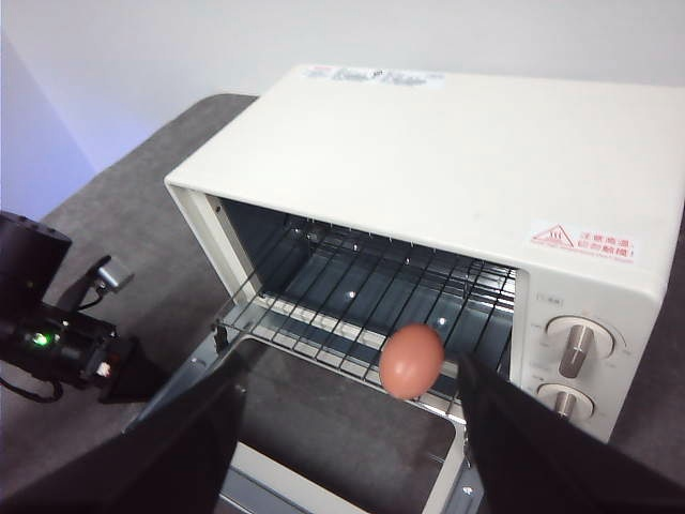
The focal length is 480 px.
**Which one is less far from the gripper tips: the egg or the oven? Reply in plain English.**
The jaws are nearer to one of the egg and the oven, namely the egg.

